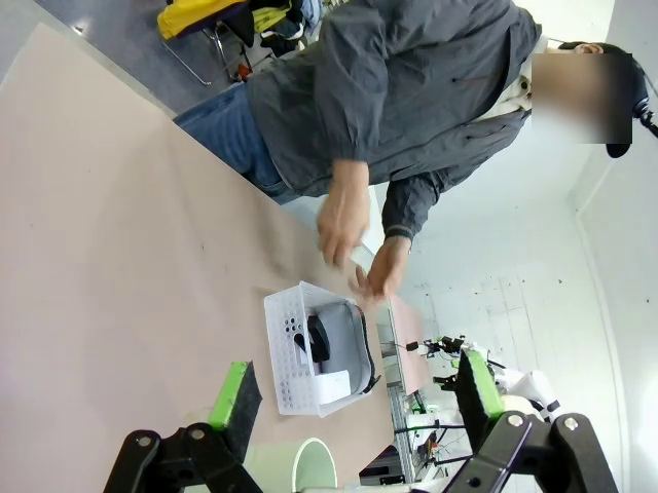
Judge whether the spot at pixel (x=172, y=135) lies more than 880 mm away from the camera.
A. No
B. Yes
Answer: A
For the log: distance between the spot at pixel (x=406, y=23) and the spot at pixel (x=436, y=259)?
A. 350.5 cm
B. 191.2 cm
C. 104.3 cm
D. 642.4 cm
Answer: A
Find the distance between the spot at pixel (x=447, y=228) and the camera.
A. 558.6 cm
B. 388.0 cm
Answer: B
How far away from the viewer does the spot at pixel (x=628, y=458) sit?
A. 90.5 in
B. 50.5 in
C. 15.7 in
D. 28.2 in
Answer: A
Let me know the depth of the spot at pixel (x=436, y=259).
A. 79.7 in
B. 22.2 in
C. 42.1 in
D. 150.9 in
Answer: D
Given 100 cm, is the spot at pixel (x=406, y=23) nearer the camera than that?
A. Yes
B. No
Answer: A
